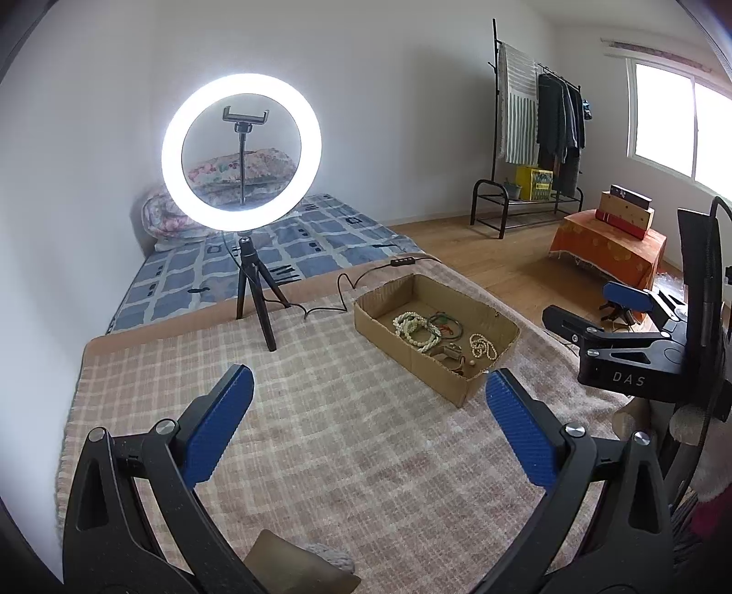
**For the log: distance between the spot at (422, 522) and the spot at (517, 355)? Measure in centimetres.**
Approximately 33.2 cm.

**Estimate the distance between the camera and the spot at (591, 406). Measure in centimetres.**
Roughly 32.1 cm.

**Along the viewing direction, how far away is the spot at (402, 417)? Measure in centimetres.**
About 35.8 cm.

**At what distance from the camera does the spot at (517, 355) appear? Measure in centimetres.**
About 44.5 cm.

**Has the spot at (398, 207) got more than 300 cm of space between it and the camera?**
nope

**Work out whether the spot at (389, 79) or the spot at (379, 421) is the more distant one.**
The spot at (389, 79) is the farther one.

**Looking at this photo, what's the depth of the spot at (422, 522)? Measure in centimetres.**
Depth: 22.7 cm.

